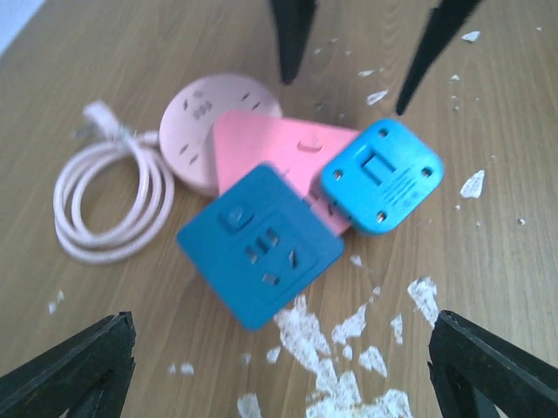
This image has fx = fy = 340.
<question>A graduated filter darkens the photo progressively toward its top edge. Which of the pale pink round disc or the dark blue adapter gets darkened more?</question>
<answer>The pale pink round disc.</answer>
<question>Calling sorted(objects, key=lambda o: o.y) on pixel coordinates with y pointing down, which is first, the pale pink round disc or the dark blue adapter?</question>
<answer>The pale pink round disc.</answer>
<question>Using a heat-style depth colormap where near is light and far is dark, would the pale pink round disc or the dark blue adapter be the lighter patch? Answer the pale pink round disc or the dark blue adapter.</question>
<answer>The dark blue adapter.</answer>
